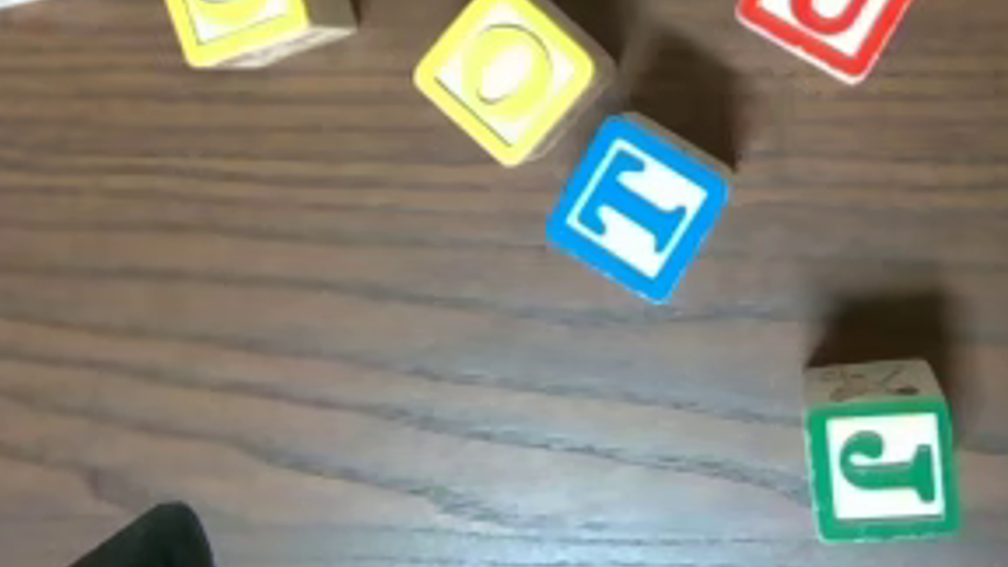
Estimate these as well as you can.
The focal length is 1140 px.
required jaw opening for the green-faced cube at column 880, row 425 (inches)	1
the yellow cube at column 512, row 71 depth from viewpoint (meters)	0.24
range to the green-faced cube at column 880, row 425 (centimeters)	24
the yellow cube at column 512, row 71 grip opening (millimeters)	32
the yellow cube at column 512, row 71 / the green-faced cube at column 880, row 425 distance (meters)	0.11
